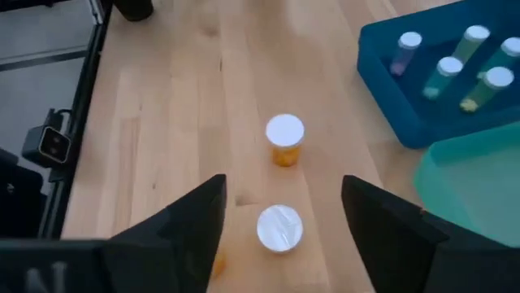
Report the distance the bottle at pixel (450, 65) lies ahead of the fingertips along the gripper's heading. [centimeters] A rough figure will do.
26cm.
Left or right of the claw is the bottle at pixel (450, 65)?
Right.
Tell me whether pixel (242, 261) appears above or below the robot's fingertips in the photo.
Below.
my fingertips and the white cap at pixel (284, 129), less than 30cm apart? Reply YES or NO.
YES.
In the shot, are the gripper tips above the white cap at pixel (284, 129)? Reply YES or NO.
NO.
